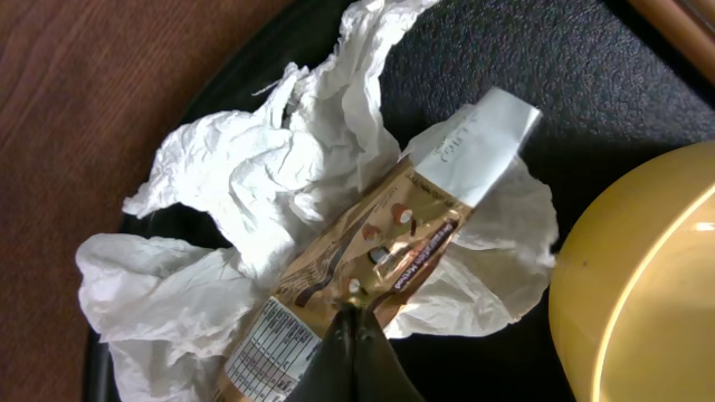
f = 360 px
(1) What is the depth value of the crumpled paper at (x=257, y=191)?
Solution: The distance from the camera to the crumpled paper at (x=257, y=191) comes out to 9.7 cm.
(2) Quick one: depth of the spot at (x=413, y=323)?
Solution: The distance from the camera to the spot at (x=413, y=323) comes out to 11.5 cm.
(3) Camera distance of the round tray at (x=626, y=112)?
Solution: Relative to the camera, the round tray at (x=626, y=112) sits at a depth of 11.5 cm.
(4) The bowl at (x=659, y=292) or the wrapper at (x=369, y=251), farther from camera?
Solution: Comparing the wrapper at (x=369, y=251) and the bowl at (x=659, y=292), the more distant object is the bowl.
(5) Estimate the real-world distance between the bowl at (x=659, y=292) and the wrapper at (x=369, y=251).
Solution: The real-world distance between the bowl at (x=659, y=292) and the wrapper at (x=369, y=251) is approximately 11.0 cm.
